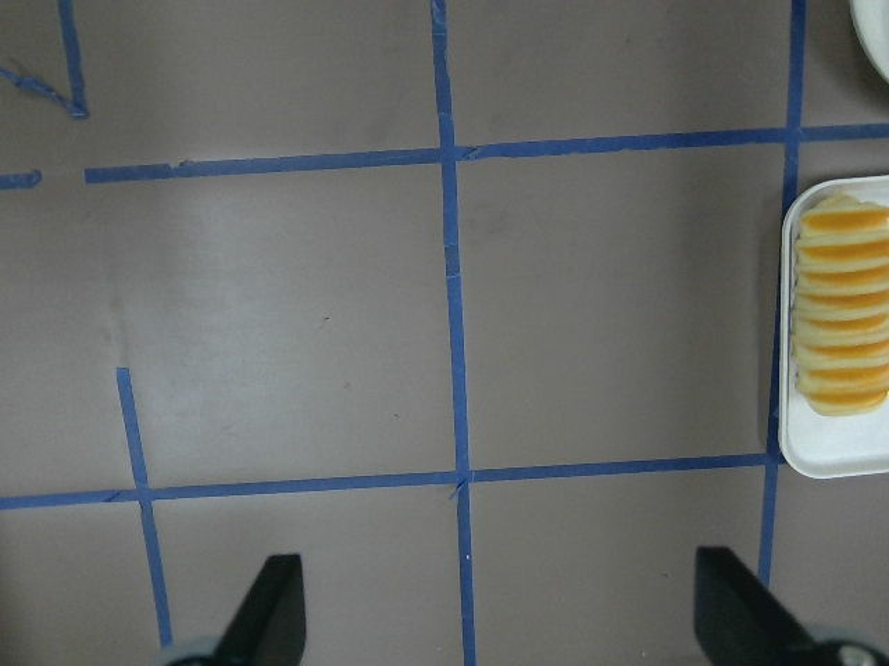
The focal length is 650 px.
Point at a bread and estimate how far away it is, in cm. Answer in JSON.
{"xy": [841, 292], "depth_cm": 42.5}
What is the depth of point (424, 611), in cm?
52.0
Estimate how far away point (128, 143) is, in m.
0.436
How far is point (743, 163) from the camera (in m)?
0.445
